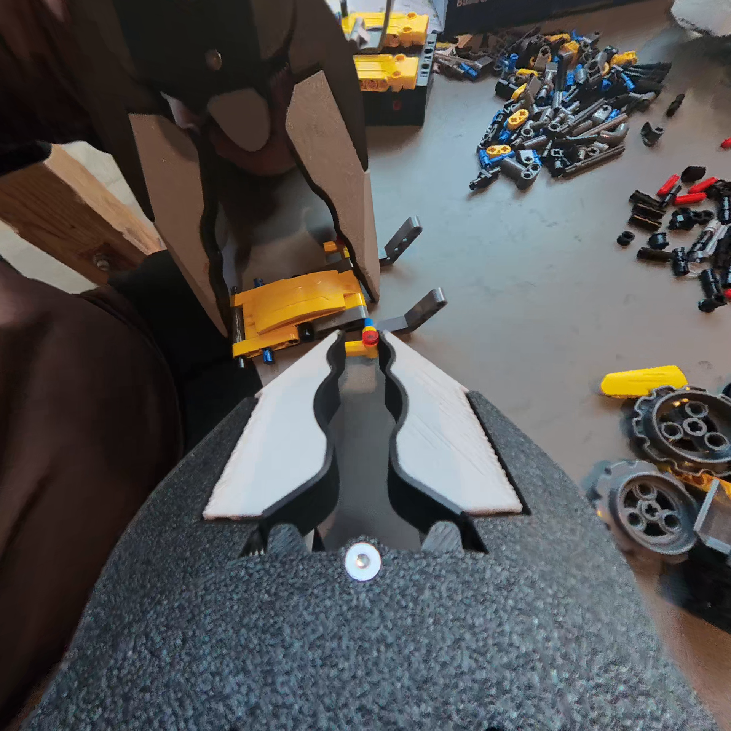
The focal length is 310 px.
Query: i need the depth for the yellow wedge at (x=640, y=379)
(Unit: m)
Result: 0.148 meters.
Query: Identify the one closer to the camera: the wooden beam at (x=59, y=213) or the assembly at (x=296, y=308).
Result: The assembly.
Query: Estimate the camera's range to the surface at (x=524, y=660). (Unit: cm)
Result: 4.1 centimeters.
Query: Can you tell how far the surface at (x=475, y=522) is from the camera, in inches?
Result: 2.4 inches.
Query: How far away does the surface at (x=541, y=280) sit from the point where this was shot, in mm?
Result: 178 millimeters.
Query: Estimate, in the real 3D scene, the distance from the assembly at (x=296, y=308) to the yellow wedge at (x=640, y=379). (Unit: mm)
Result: 173 millimeters.
